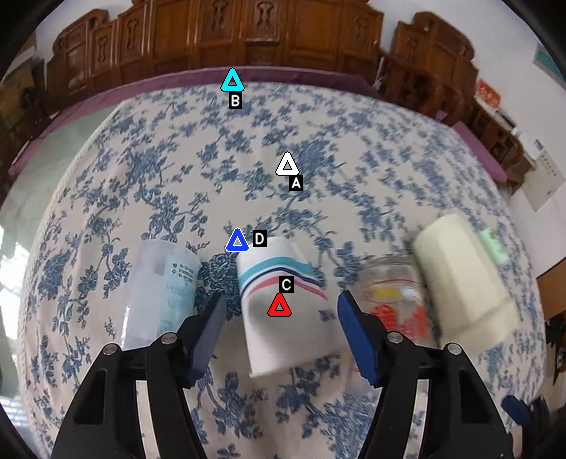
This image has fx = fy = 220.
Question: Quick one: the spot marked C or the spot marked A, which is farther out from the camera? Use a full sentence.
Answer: Of the spot marked A and the spot marked C, the camera is farther from the spot marked A.

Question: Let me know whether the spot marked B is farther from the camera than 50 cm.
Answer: Yep

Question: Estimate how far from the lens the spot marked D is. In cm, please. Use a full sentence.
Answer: The spot marked D is at a depth of 20.4 cm.

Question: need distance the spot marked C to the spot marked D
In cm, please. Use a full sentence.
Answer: The distance of the spot marked C from the spot marked D is about 9.9 cm.

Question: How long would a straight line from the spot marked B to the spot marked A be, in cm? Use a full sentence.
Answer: The straight-line distance between the spot marked B and the spot marked A is 69.9 cm.

